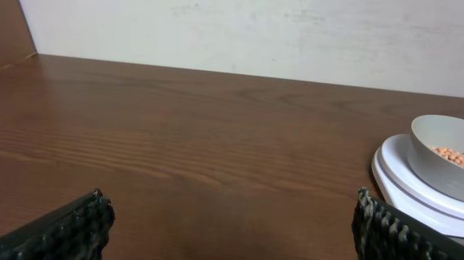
Does pointing the jaws straight at the scale at (458, 218) require an upward or a downward shift in the gripper camera image? Answer: down
How far to go forward till I'm level with the scale at (458, 218), in m? Leave out the unit. Answer: 0.125
What is the remaining forward travel for the fingers to reach the bowl at (439, 131), in m? Leave out the unit. Answer: 0.221
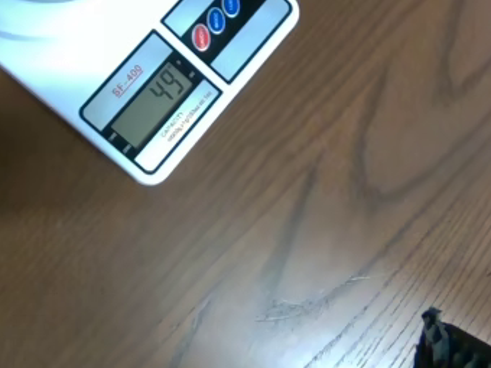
Does pointing the jaws straight at the scale at (136, 58) require an upward or a downward shift in the gripper camera image? Answer: up
How far to go forward till I'm level with the scale at (136, 58), in m? Leave out the unit. Answer: 0.205
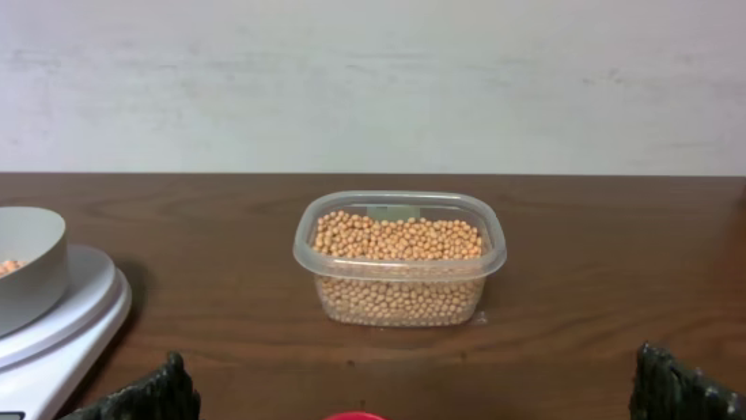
How far to go forward till I'm level with the bowl at (18, 231), in m? Leave out the unit. Answer: 0.226
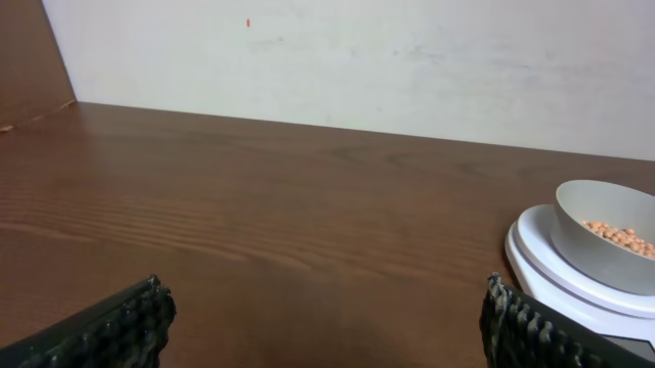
How far to go forward till I'm level with the scale at (615, 312), in m? Leave out the unit. Answer: 0.124
